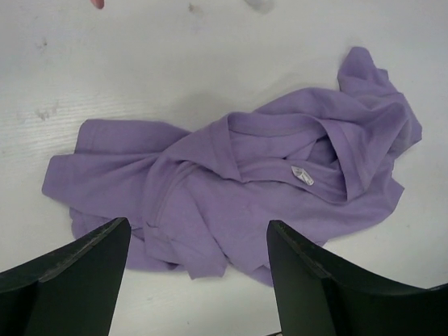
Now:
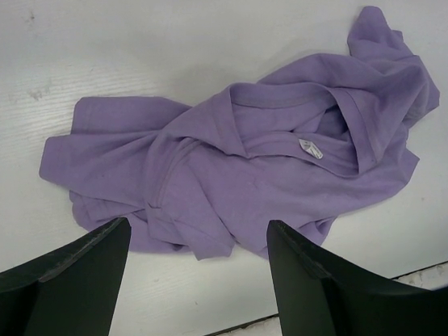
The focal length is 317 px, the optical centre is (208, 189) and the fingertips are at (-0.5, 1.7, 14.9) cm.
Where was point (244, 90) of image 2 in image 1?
[241, 119]
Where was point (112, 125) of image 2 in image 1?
[115, 146]
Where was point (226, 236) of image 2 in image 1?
[220, 256]
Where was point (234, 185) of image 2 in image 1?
[229, 207]
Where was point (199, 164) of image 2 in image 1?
[197, 186]
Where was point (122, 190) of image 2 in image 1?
[121, 208]
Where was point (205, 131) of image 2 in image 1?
[203, 155]
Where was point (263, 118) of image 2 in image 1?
[258, 145]
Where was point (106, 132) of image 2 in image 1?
[109, 153]
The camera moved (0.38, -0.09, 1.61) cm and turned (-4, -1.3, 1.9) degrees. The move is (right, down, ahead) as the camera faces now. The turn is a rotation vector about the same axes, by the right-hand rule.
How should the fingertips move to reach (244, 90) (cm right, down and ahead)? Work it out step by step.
Same point in image 1: (241, 119)
Lens distortion: small
Corrected for the turn = (241, 119) rotated by (4, 1.3, -1.9) degrees = (246, 94)
Disparity in y = 94 − 90 = 4 px, too small to triangulate
Depth ≈ 35.0 cm
Right of the camera = (x − centre x) × depth ÷ focal length = (244 − 208) × 35.0 ÷ 317 = 4.0 cm
Down from the camera = (y − centre y) × depth ÷ focal length = (90 − 189) × 35.0 ÷ 317 = -10.9 cm
Offset = (right, down, depth) − fingertips = (4.0, -10.9, 35.0) − (-0.5, 1.7, 14.9) = (4.5, -12.6, 20.1) cm
Between the fingers? no
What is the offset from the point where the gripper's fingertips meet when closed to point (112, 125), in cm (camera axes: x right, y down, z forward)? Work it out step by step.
Same point in image 1: (115, 146)
Lens distortion: small
Corrected for the turn = (115, 146) rotated by (4, 1.3, -1.9) degrees = (120, 127)
Disparity in x = 120 − 112 = 8 px, too small to triangulate
Depth ≈ 35.6 cm
Right of the camera = (x − centre x) × depth ÷ focal length = (112 − 208) × 35.6 ÷ 317 = -10.8 cm
Down from the camera = (y − centre y) × depth ÷ focal length = (125 − 189) × 35.6 ÷ 317 = -7.2 cm
Offset = (right, down, depth) − fingertips = (-10.8, -7.2, 35.6) − (-0.5, 1.7, 14.9) = (-10.3, -8.9, 20.7) cm
Between the fingers? no
